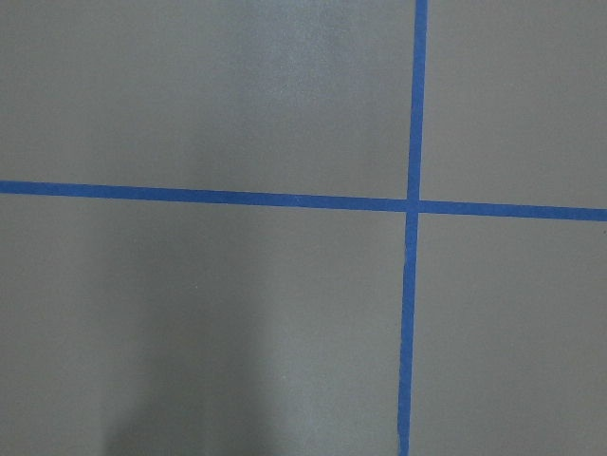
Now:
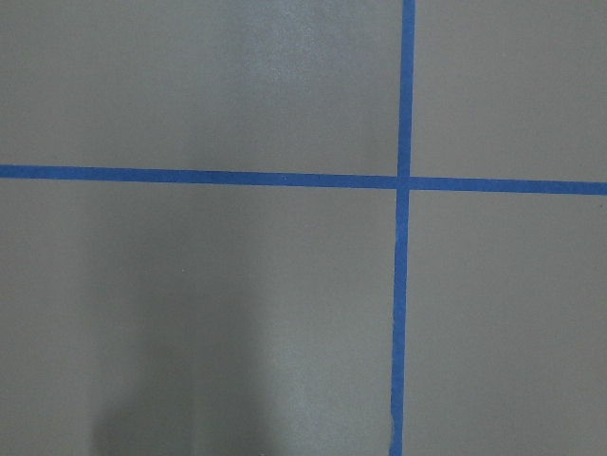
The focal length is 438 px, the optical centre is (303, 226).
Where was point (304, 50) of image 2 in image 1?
[319, 77]
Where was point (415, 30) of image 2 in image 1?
[426, 59]
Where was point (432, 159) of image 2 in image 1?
[441, 183]
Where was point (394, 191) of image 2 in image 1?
[403, 214]
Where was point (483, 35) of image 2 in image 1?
[491, 65]
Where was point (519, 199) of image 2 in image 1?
[524, 223]
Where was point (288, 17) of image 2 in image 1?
[304, 44]
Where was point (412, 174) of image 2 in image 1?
[421, 198]
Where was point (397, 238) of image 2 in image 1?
[406, 260]
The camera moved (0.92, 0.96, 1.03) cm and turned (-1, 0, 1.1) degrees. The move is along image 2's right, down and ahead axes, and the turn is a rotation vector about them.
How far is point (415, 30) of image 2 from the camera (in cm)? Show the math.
Same point in image 1: (426, 59)
Lens distortion: small
Corrected for the turn = (426, 59) rotated by (1, 0, -1.1) degrees = (424, 48)
Shift in y = 48 - 30 = 18 px
Pixels from centre = 48 - 226 = -178 px
Depth = (focal length × move down - pixels from centre × move ahead) / shift = (438 × 0.96 - (-178) × 1.03) / 18 = (420.48 - (-183.34)) / 18 = 603.82 / 18 = 33.5 cm
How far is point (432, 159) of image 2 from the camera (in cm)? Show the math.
Same point in image 1: (441, 183)
Lens distortion: small
Corrected for the turn = (441, 183) rotated by (1, 0, -1.1) degrees = (440, 173)
Shift in y = 173 - 159 = 14 px
Pixels from centre = 173 - 226 = -53 px
Depth = (focal length × move down - pixels from centre × move ahead) / shift = (438 × 0.96 - (-53) × 1.03) / 14 = (420.48 - (-54.59)) / 14 = 475.07 / 14 = 33.9 cm
